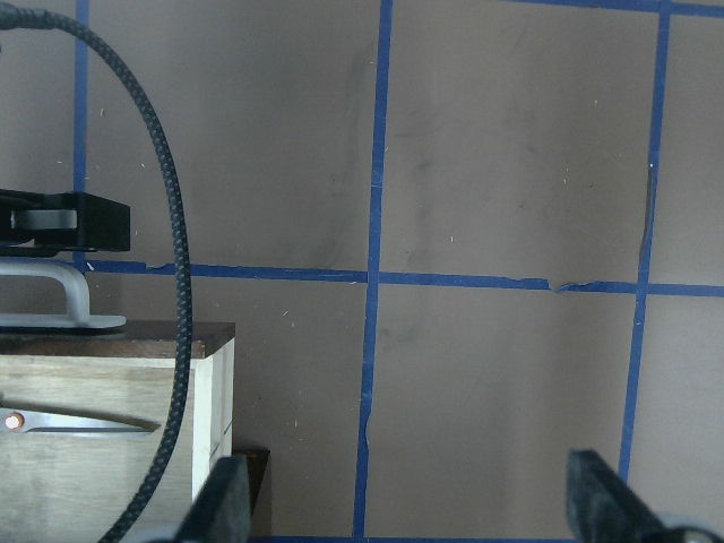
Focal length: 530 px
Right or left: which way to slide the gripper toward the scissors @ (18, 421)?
left
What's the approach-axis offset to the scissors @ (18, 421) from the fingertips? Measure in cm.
15.3
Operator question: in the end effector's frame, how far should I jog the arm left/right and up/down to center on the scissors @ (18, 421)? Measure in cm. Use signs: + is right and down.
-22.5, 4.9
